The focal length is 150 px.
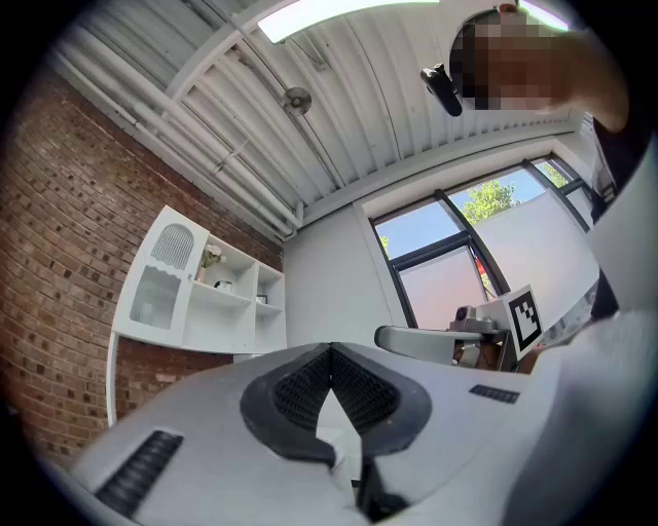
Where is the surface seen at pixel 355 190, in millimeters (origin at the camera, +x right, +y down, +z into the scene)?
(299, -852, 1739)

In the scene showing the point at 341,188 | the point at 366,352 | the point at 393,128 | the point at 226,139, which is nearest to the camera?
the point at 366,352

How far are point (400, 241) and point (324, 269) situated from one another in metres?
0.939

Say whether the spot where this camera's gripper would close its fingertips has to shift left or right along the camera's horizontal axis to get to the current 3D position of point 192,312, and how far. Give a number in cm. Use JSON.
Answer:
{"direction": "left", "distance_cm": 86.7}

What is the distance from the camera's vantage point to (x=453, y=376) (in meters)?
0.046

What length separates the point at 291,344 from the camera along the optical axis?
4.605ft

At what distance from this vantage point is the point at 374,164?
165.3 cm

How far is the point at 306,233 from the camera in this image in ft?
6.526

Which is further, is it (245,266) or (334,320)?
(334,320)

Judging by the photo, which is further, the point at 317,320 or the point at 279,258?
the point at 279,258

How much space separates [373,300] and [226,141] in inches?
80.31

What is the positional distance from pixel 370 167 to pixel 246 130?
4.656 feet

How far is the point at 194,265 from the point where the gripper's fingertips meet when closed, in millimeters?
924

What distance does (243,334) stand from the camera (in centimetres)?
89.6

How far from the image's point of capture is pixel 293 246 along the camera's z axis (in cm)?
201.3

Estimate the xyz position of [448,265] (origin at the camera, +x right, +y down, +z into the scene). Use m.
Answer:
(1.178, 0.038, 1.322)

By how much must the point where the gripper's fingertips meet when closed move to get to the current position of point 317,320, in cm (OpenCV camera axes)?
(-12.9, 49.5, 128.9)

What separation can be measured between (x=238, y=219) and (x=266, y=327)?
3.861ft

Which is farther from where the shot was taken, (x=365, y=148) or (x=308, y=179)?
(x=308, y=179)

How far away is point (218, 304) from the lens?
93.7 cm

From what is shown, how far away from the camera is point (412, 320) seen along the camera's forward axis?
4.070ft

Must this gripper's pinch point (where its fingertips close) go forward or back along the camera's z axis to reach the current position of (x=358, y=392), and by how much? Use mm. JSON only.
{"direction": "back", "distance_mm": 37}

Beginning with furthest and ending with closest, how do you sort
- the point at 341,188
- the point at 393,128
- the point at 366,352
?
the point at 341,188, the point at 393,128, the point at 366,352

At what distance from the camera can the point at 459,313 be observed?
17.5cm

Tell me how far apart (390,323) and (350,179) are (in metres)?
1.665

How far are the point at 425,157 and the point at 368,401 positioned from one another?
2.197m

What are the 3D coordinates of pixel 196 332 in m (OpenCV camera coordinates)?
(-0.819, 0.436, 0.731)
